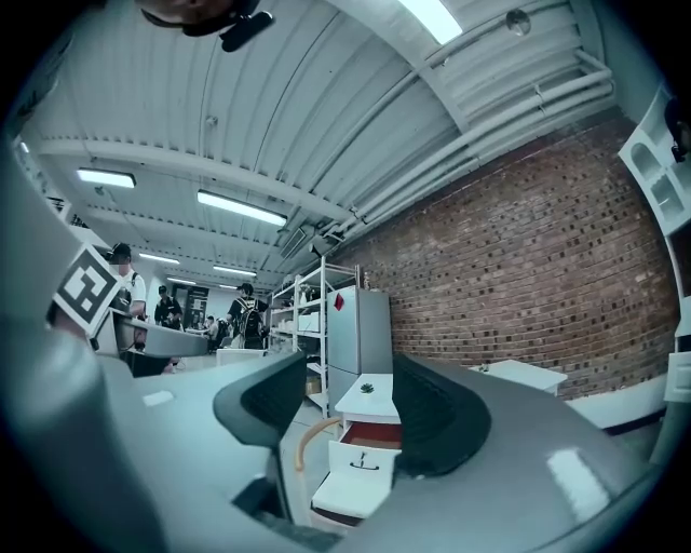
From the lens, the surface at (484, 208) is about 114 centimeters away.
The surface at (463, 151) and the surface at (391, 228) sit about 118 centimeters from each other.
The picture puts the surface at (422, 286) at a depth of 156 centimeters.
The estimated depth of the surface at (463, 151) from the camera is 107 centimeters.
In this image, the depth of the surface at (271, 204) is roughly 220 centimeters.
As far as I can tell, the surface at (418, 337) is 149 centimeters from the camera.
The direct distance between the surface at (338, 123) and the surface at (271, 204) works out to 150 centimeters.
Looking at the surface at (391, 228) and the surface at (338, 123), the camera sits closer to the surface at (338, 123).
